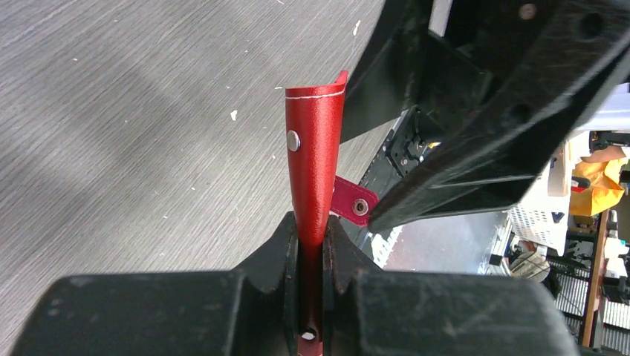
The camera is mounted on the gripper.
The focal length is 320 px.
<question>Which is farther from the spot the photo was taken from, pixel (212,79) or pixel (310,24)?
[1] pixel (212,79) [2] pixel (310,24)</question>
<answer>[2] pixel (310,24)</answer>
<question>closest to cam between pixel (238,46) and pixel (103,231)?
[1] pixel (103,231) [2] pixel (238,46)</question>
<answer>[1] pixel (103,231)</answer>
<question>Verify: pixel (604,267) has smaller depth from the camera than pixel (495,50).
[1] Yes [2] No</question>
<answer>[2] No</answer>
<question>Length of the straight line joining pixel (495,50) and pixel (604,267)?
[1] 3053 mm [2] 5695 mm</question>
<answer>[1] 3053 mm</answer>
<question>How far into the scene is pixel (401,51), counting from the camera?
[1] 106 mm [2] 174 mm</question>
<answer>[2] 174 mm</answer>
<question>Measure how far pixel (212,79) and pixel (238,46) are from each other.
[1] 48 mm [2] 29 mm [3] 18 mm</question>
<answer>[1] 48 mm</answer>
